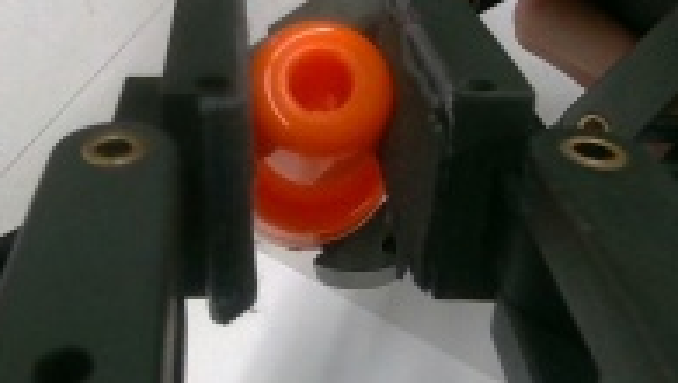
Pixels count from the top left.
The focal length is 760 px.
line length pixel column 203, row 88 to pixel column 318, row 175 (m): 0.03
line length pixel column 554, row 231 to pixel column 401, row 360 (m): 0.14
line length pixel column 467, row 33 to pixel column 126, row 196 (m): 0.05
